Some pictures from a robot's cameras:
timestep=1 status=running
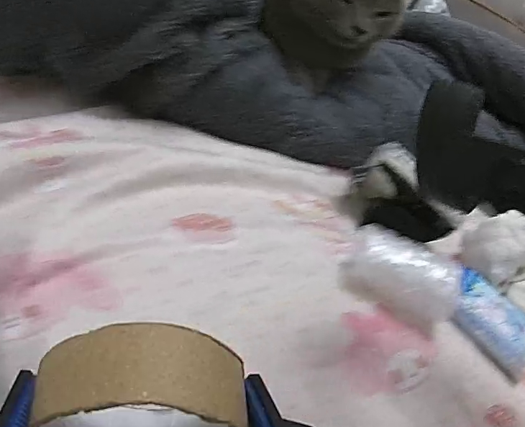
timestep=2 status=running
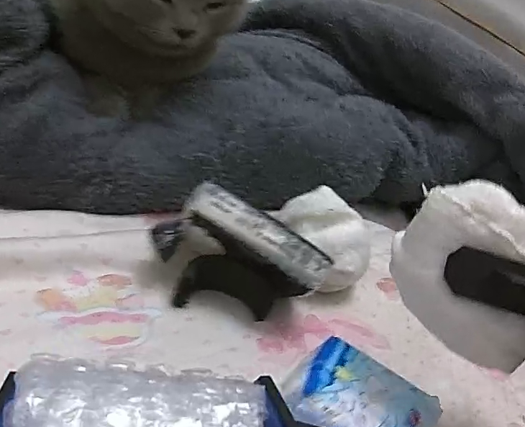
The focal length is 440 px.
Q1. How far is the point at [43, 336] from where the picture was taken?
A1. 6.1 inches.

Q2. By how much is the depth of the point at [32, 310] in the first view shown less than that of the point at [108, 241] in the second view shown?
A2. 2.1 inches.

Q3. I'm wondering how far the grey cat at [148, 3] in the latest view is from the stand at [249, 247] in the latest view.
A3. 5.9 inches.

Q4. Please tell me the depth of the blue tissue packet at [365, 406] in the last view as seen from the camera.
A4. 6.8 inches.

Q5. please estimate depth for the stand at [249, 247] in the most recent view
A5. 8.0 inches.

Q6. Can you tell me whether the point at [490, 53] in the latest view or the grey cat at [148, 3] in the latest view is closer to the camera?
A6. The grey cat at [148, 3] in the latest view.

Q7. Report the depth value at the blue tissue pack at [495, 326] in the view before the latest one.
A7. 9.0 inches.

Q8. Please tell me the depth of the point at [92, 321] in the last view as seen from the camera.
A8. 6.9 inches.

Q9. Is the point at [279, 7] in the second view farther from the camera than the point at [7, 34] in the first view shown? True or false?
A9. True.

